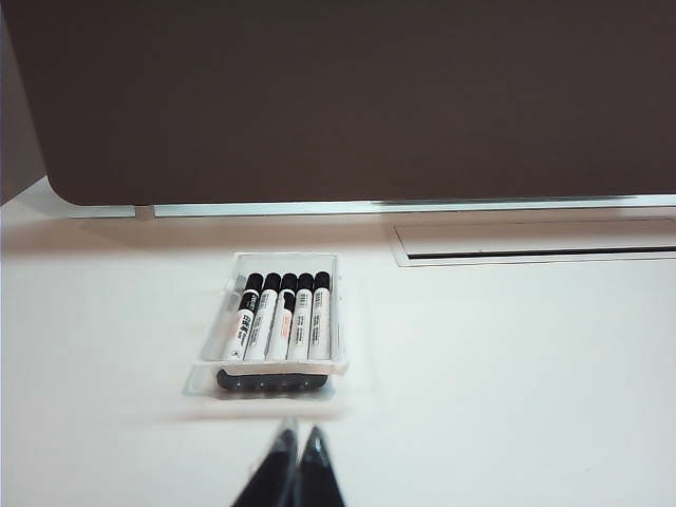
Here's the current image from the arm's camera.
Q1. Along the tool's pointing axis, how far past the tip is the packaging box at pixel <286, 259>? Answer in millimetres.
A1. Roughly 360 mm ahead of the tips.

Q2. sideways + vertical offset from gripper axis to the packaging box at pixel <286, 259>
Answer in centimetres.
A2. Shift 5.6 cm left and 16.1 cm down.

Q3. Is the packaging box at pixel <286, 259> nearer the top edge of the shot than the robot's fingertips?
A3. Yes.

